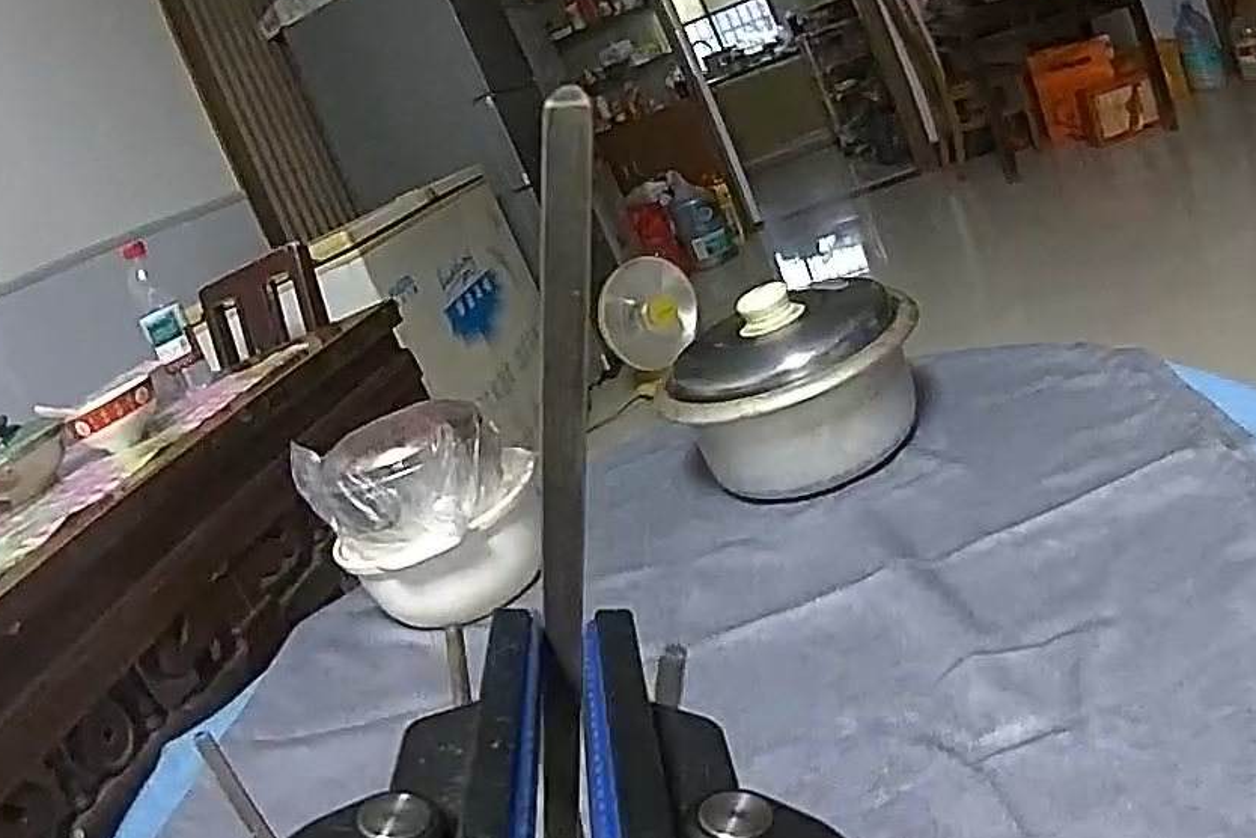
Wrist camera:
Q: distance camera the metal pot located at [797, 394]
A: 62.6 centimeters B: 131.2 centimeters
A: A
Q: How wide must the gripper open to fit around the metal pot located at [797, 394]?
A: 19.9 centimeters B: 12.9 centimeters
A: A
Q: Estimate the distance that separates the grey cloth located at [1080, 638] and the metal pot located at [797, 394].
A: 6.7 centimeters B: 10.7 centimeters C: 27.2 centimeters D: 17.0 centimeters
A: C
